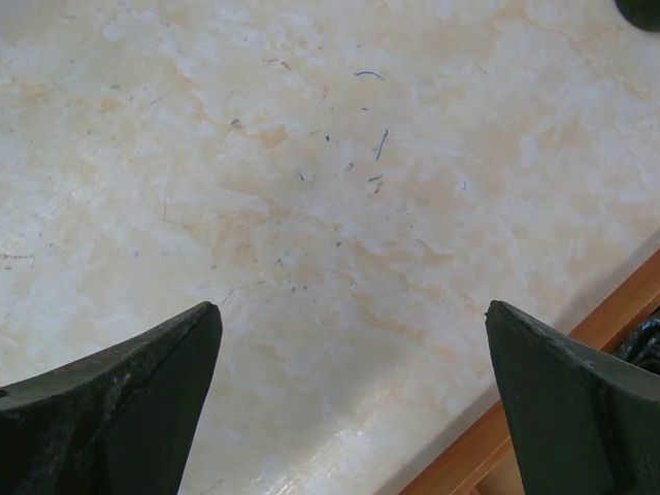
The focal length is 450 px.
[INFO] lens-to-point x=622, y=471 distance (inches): 2.7
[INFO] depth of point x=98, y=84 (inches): 12.5
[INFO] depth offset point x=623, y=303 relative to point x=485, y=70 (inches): -2.0
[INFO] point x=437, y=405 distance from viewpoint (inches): 11.5
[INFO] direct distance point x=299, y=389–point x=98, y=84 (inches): 9.8
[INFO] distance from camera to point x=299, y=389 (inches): 11.4
